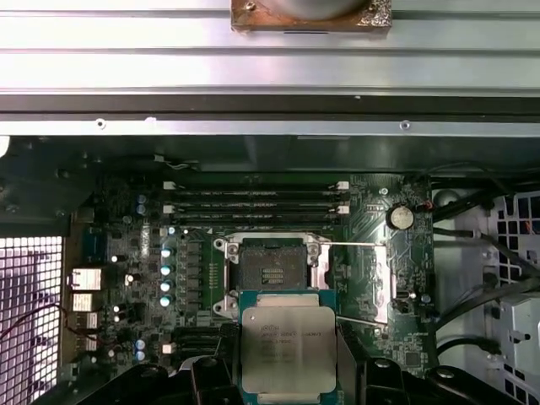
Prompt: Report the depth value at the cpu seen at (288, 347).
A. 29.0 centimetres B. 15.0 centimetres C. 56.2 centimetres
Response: B

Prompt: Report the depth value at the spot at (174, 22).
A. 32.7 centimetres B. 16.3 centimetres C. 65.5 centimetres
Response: A

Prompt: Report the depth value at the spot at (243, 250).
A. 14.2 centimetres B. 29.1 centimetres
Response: B

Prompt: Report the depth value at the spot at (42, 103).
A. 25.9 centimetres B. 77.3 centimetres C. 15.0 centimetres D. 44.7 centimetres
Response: C

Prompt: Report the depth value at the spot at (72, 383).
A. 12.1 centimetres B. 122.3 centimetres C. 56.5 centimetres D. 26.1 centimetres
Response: D

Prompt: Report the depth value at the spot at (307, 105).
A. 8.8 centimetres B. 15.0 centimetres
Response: B

